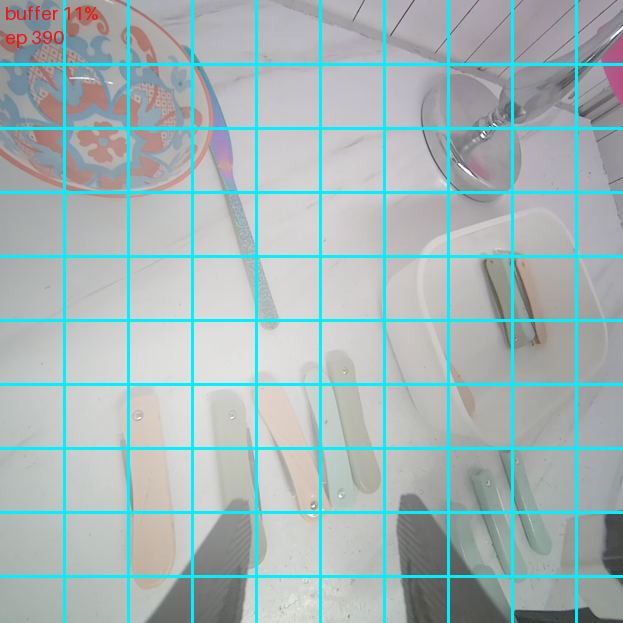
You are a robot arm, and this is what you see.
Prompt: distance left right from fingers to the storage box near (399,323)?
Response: About 2.9 in to the right.

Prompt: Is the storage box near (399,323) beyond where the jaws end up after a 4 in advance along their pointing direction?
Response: Yes

